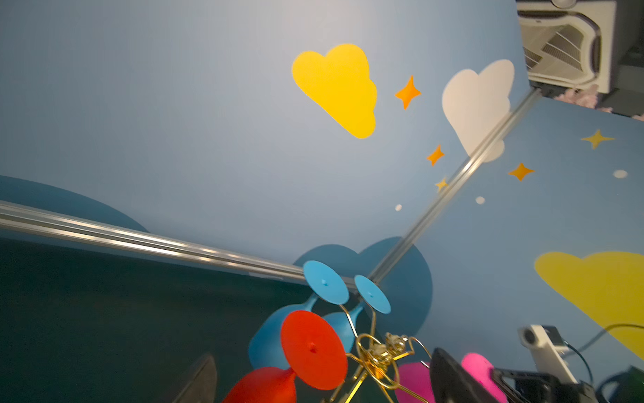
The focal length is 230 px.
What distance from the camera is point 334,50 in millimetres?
483

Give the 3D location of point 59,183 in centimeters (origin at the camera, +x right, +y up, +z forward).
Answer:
(-43.7, 2.8, 39.8)

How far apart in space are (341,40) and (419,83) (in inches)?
9.54

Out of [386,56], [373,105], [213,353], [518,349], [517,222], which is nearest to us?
[213,353]

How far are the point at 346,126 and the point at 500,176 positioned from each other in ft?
1.926

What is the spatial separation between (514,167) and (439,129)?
0.296 metres

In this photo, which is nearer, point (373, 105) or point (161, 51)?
point (161, 51)

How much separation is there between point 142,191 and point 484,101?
36.17 inches

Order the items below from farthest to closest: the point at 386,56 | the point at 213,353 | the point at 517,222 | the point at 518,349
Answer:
the point at 517,222
the point at 518,349
the point at 386,56
the point at 213,353

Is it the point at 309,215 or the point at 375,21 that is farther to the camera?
the point at 309,215

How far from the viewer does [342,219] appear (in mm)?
745

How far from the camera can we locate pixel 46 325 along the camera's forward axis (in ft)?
1.100

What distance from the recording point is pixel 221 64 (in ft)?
1.370

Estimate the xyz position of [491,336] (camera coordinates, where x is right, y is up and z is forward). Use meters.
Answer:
(0.512, -0.382, 0.675)

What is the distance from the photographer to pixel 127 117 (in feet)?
1.301

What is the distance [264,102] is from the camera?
18.68 inches

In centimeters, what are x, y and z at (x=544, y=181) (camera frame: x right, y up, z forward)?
(66.3, 5.3, 71.4)

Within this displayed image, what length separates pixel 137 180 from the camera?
445 millimetres

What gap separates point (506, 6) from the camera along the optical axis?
0.603 meters

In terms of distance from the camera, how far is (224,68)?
16.62 inches

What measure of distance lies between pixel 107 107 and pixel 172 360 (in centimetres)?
40.8

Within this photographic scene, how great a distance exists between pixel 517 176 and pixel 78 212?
3.677 feet

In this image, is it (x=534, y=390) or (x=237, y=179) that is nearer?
(x=534, y=390)
